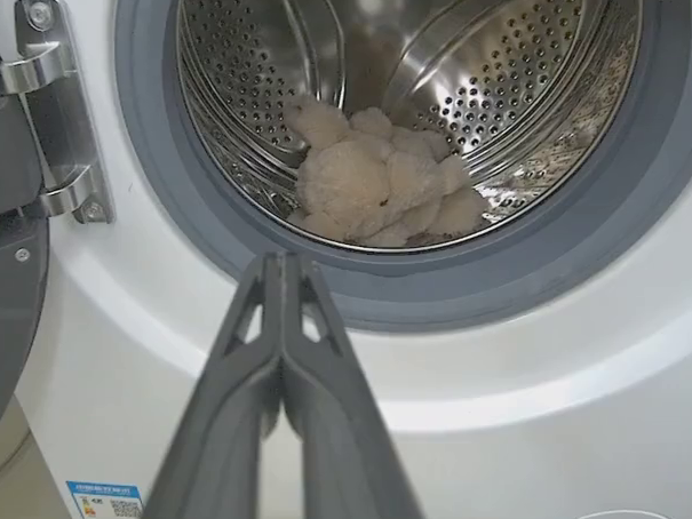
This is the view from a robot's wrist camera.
[request] Estimate depth: point column 603, row 209.
1. 55.1 cm 2. 36.7 cm
[reply] 2
[request] depth from camera for point column 674, row 249
1. 24.6 cm 2. 36.9 cm 3. 55.4 cm
[reply] 2
[request] Please report the distance between the lens and point column 156, row 210.
1. 75.8 cm 2. 36.3 cm
[reply] 2
